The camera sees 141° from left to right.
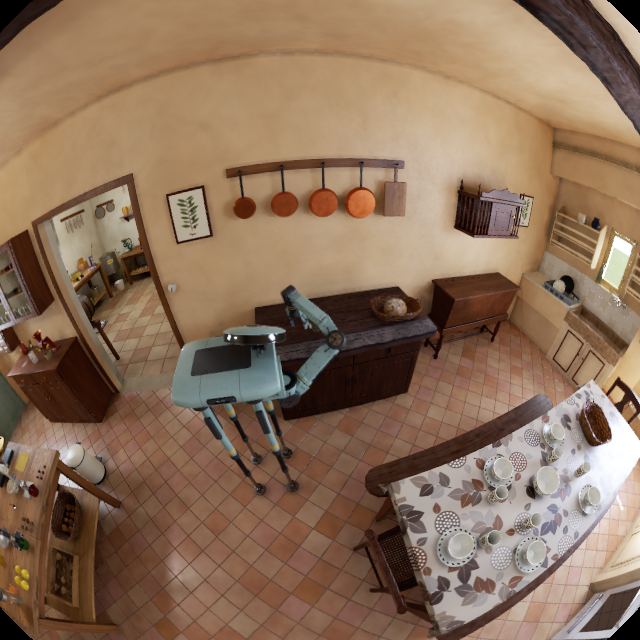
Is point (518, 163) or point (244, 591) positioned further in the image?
point (518, 163)

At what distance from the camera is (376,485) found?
1268 mm

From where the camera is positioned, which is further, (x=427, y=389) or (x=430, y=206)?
(x=427, y=389)

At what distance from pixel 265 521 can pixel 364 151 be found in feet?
9.20

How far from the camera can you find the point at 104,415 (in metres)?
2.07

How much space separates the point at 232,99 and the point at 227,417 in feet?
8.53

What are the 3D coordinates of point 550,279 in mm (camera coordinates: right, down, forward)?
(3271, -575, 2619)

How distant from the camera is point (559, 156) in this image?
1701mm

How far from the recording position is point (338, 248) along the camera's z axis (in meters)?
2.06

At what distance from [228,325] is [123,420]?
164.2cm

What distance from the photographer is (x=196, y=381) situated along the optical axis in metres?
0.93

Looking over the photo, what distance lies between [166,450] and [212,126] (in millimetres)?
2641

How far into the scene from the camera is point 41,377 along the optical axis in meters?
1.47

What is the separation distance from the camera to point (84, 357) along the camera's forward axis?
6.391 feet

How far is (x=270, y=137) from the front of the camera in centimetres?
145.9

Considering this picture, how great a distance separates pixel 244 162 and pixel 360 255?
1.20 m

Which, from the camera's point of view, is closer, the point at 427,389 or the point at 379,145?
the point at 379,145

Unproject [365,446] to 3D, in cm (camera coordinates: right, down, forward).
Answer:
(37.3, 103.8, 193.1)

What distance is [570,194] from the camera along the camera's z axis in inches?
75.74

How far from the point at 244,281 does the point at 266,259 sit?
0.857ft

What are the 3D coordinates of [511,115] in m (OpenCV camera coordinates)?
(1.946, -2.078, 1.517)
